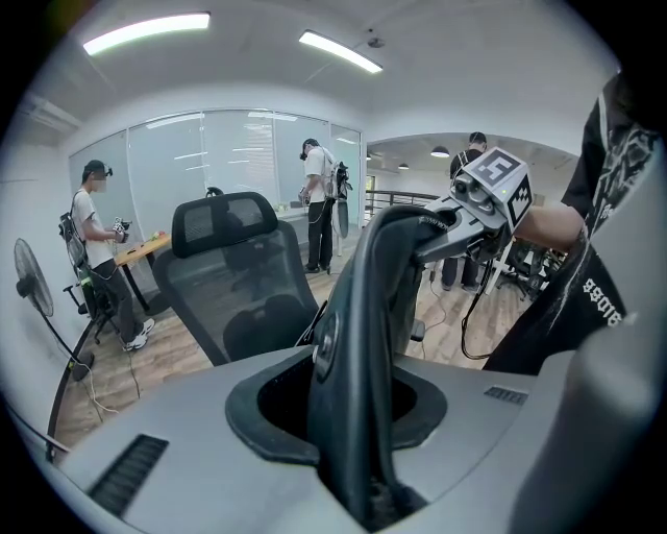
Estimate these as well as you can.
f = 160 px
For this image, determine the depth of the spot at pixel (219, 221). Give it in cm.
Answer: 45 centimetres
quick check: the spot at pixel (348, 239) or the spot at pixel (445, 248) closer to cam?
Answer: the spot at pixel (445, 248)
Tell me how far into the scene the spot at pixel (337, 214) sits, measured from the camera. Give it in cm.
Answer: 179 centimetres
